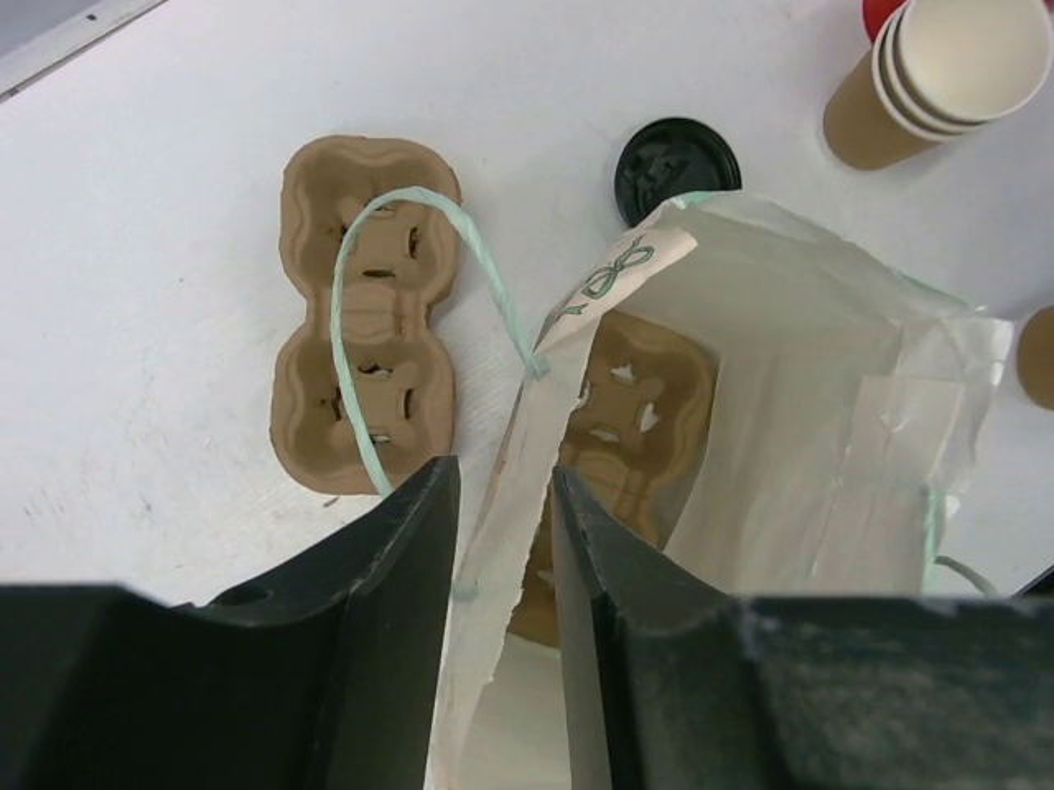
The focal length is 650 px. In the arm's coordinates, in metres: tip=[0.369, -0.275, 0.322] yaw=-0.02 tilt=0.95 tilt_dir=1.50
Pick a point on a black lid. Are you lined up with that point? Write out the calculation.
Black lid: at (676, 157)
Where the gripper would land if lowered straight down: (488, 453)
Offset right in the image ~ 0.130 m
Offset up in the image ~ 0.210 m
Image right, in the arm's axes = (cos(yaw), sin(yaw)) = (cos(-0.02), sin(-0.02)) = (1.000, -0.020)
Image up, in the arm's axes = (-sin(yaw), cos(yaw)) = (0.020, 1.000)
Move = offset right * image right + offset up * image up = 0.130 * (1.000, -0.020) + 0.210 * (0.020, 1.000) = (0.134, 0.207) m
New position = tip + move = (0.369, -0.275) + (0.134, 0.207) = (0.503, -0.068) m
Distance to move = sqrt(0.134**2 + 0.207**2) = 0.247 m
Lined up (within 0.02 m)? 0.247 >= 0.02, so no
